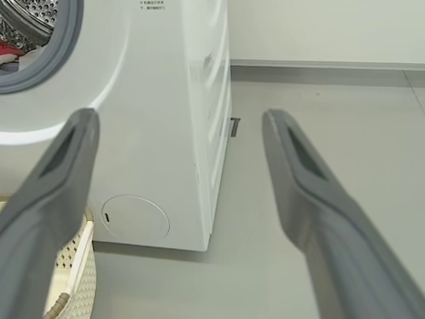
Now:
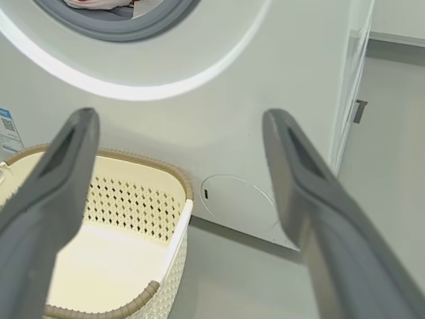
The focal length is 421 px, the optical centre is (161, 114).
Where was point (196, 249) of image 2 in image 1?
[104, 269]
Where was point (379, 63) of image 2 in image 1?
[244, 85]
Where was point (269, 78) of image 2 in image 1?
[138, 105]
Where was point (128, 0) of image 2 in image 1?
[13, 56]
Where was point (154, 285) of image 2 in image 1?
[65, 298]
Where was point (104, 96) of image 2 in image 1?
out of view
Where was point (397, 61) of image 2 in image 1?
[260, 81]
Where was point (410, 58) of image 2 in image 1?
[271, 77]
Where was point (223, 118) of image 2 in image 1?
[108, 145]
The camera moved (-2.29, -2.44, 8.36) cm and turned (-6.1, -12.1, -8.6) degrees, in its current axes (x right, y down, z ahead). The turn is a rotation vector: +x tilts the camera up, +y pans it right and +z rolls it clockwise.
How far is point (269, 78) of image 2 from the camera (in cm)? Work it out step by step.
Match in image 1: (138, 105)
Lens distortion: small
Corrected for the turn = (138, 105) rotated by (6.1, 12.1, 8.6) degrees = (232, 63)
Shift in x = 232 - 269 = -37 px
Pixels from centre = 232 - 161 = 71 px
Depth = (focal length · move right - pixels from centre · move ahead) / shift = (421 · (-2.29) - 71 · 8.36) / (-37) = (-964.09 - 593.56) / (-37) = -1557.65 / (-37) = 42.1 cm
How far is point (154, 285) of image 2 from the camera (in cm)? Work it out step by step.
Match in image 1: (65, 298)
Lens distortion: small
Corrected for the turn = (65, 298) rotated by (6.1, 12.1, 8.6) degrees = (136, 234)
Shift in y = 234 - 285 = -51 px
Pixels from centre = 234 - 114 = 120 px
Depth = (focal length · move down - pixels from centre · move ahead) / shift = (421 · (-2.44) - 120 · 8.36) / (-51) = (-1027.24 - 1003.2) / (-51) = -2030.44 / (-51) = 39.8 cm
